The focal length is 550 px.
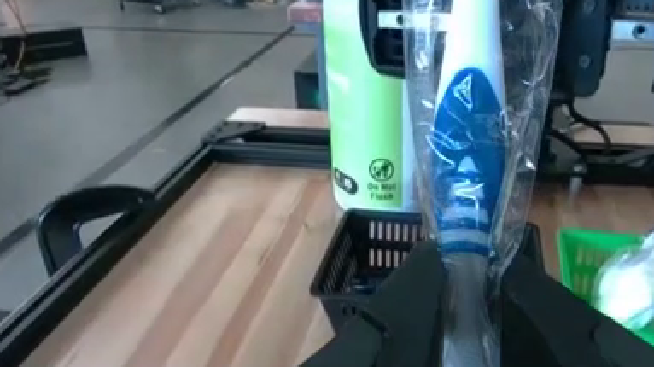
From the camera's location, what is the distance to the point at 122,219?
0.54 m

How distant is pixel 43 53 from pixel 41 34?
0.14 m

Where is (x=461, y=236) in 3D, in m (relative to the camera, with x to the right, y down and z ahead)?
(0.023, 0.009, 0.091)

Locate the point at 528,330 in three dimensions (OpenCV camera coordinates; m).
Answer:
(0.028, 0.020, 0.073)

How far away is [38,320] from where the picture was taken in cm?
42.8

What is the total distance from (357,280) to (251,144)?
295 mm

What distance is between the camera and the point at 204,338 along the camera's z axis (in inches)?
16.26

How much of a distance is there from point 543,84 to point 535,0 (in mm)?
14

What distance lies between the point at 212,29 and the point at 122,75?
141.5 cm

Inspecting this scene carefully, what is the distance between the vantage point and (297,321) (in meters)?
0.42

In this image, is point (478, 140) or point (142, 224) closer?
point (478, 140)

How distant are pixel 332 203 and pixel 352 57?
6.38 inches

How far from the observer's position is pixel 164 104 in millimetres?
3536

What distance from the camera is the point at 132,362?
39.9cm

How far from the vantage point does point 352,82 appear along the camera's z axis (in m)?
0.49

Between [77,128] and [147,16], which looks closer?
[77,128]

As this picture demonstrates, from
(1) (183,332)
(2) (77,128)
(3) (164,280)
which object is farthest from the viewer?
(2) (77,128)

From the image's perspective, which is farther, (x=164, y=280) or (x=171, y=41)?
(x=171, y=41)

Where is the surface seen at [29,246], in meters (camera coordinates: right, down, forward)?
(-1.077, 0.233, 2.212)

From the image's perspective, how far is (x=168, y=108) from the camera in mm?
3502

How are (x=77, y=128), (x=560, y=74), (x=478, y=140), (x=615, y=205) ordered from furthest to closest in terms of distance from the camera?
(x=77, y=128)
(x=615, y=205)
(x=560, y=74)
(x=478, y=140)

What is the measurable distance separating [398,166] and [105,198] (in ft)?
0.88

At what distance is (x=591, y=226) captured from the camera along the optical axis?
50.3 centimetres
